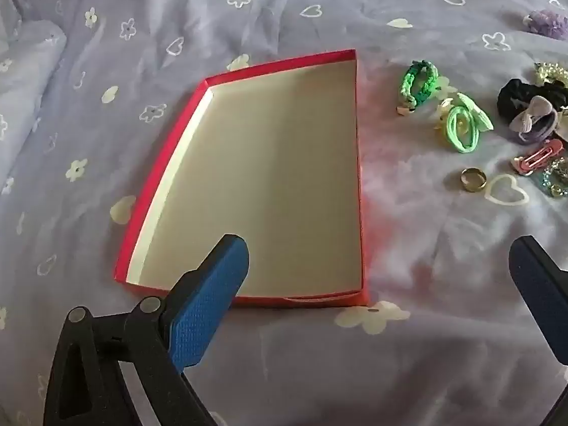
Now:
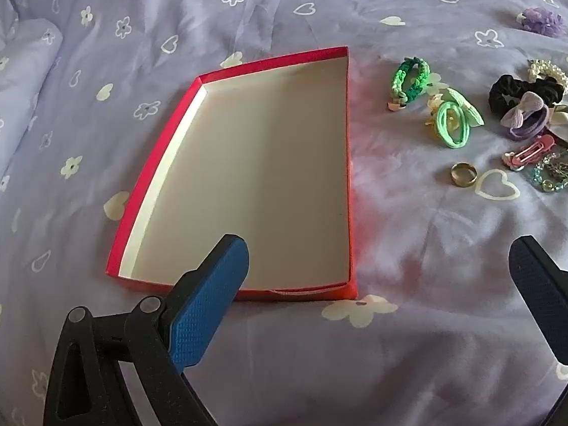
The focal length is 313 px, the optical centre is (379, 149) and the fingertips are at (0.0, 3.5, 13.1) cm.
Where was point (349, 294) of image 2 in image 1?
[362, 300]
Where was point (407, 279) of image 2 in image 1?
[419, 286]
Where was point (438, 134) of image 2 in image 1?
[447, 139]
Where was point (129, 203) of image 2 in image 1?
[136, 207]
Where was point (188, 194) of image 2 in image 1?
[197, 198]
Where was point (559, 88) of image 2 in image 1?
[566, 91]
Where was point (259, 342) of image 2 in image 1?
[273, 349]
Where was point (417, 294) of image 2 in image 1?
[429, 301]
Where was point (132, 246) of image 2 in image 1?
[140, 250]
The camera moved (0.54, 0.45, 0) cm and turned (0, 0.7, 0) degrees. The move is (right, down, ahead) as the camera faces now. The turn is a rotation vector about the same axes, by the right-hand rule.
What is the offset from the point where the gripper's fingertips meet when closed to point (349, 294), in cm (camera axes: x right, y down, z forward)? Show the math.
Match in image 1: (362, 300)
Lens distortion: too large to triangulate
Estimated depth: about 16.9 cm
Right of the camera: about -1.7 cm
Down from the camera: about 8.5 cm
From the fingertips = (right, down, depth) - fingertips = (-1.7, 8.5, 16.9) - (0.0, 3.5, 13.1) = (-1.7, 5.0, 3.8) cm
Between the fingers? no
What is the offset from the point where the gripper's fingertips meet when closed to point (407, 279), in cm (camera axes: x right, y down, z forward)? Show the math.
Match in image 1: (419, 286)
Lens distortion: small
Corrected for the turn = (419, 286) rotated by (0, -0.7, 0) degrees = (415, 286)
Parallax in x = 415 - 407 = 8 px, too small to triangulate
Estimated depth: about 19.0 cm
Right of the camera: about 1.9 cm
Down from the camera: about 8.4 cm
From the fingertips = (right, down, depth) - fingertips = (1.9, 8.4, 19.0) - (0.0, 3.5, 13.1) = (1.9, 4.9, 5.9) cm
Between the fingers? no
